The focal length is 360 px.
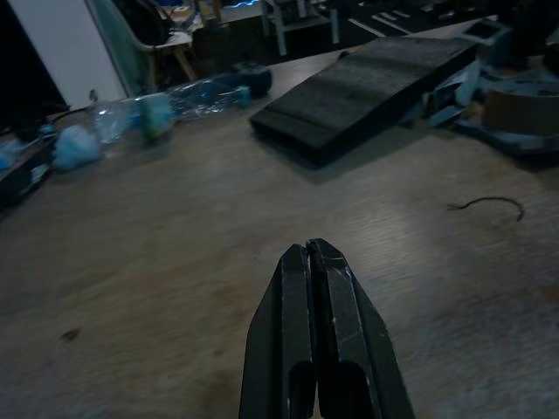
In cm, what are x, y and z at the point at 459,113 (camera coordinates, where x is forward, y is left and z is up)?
(36.7, -18.1, 9.7)

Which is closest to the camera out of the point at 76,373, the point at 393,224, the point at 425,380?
the point at 425,380

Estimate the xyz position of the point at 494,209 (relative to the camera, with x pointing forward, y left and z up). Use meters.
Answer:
(0.266, -0.158, -0.001)

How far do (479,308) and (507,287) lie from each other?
2.4 centimetres

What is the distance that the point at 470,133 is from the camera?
35.5 centimetres

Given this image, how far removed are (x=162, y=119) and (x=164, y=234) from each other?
18.4 cm

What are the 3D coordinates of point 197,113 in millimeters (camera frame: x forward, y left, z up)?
(477, 114, 126)

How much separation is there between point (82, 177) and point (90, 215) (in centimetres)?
9.2

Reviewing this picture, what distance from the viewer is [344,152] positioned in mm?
362

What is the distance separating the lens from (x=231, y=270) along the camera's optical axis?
0.26 m

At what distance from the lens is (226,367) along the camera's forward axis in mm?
199

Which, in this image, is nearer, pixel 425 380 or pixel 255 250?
pixel 425 380

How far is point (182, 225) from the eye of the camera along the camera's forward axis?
0.31 m

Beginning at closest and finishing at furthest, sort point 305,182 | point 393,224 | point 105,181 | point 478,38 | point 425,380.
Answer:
point 425,380 → point 393,224 → point 305,182 → point 105,181 → point 478,38

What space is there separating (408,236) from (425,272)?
3.4cm

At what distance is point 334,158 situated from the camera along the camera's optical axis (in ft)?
1.17

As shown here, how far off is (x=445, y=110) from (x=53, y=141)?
46.0 centimetres

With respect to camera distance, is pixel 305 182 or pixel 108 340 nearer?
pixel 108 340

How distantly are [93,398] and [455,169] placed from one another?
0.31 metres

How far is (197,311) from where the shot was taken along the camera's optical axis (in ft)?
0.77

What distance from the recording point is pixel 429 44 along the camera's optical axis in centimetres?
41.9

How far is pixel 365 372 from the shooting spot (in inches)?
2.49
